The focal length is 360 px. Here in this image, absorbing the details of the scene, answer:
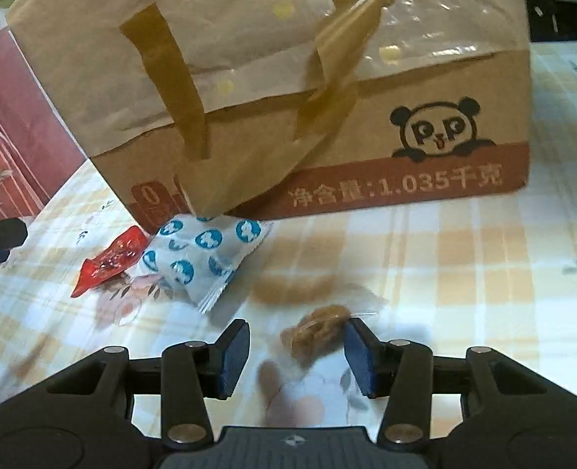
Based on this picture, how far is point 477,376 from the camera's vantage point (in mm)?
70

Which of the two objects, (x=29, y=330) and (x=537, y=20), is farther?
(x=537, y=20)

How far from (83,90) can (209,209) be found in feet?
0.413

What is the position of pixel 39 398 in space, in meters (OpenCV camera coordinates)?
(-0.050, 0.033, 0.056)

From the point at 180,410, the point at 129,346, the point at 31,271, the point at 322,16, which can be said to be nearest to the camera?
the point at 180,410

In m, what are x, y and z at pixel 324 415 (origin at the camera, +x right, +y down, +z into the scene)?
(0.015, 0.077, 0.145)

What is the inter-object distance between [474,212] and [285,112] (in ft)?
0.385

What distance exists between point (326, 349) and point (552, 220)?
13.9 cm

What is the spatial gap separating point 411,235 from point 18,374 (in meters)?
0.331

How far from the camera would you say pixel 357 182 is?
0.690 feet

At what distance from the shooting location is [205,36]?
16.0 centimetres

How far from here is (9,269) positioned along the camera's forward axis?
1.325 ft

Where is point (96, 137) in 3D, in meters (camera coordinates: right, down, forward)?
(-0.135, -0.068, 0.229)

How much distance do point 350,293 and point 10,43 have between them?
682 mm

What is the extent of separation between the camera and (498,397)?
0.060m

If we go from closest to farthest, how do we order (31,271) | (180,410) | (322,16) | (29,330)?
1. (180,410)
2. (322,16)
3. (29,330)
4. (31,271)

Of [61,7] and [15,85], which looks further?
[15,85]

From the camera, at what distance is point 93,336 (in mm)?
239

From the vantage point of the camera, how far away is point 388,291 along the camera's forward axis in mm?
177

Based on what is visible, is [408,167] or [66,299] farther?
[66,299]

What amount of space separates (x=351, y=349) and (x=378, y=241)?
0.097 meters

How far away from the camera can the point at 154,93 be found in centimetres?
19.2

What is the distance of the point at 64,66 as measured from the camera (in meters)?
0.187
